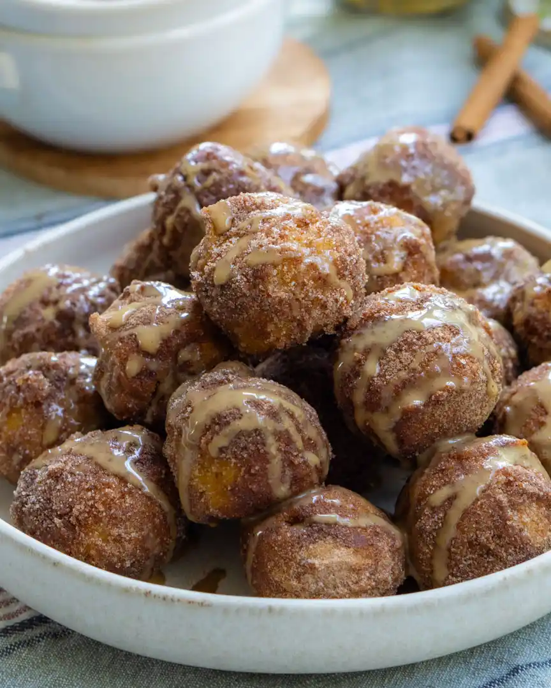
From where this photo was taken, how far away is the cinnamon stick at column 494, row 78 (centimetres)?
46.3
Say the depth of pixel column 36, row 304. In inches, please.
12.2
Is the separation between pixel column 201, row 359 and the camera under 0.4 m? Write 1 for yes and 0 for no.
1
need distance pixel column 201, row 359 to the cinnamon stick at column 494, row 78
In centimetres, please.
22.9
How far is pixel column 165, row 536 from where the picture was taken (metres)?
0.271
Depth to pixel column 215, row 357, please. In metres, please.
0.283
